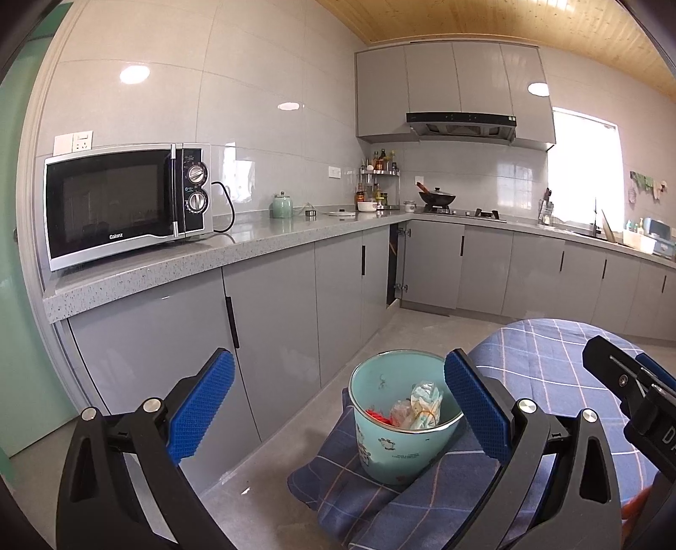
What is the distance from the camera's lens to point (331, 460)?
46.1 cm

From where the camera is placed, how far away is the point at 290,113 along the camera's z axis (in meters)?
1.41

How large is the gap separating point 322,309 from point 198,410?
952 mm

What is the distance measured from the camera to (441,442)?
0.32 meters

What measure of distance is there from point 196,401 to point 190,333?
545 millimetres

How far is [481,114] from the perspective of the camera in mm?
1468

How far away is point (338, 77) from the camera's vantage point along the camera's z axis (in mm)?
1748

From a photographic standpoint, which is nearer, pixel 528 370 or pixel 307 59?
pixel 528 370

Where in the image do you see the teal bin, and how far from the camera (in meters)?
(404, 418), 0.422 meters

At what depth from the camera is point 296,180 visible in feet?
5.25

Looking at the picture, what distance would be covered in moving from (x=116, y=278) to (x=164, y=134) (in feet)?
2.67

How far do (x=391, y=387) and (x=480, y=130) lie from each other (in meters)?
2.19

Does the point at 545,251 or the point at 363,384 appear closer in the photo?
the point at 363,384

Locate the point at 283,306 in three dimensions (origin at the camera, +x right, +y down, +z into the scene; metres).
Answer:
(-0.172, 0.097, 0.810)

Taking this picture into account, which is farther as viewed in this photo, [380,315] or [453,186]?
[453,186]

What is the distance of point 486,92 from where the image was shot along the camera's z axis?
147.5 centimetres

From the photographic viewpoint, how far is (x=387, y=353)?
1.646 feet

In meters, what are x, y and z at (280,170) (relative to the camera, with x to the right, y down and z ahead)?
(-0.345, -0.622, 1.456)
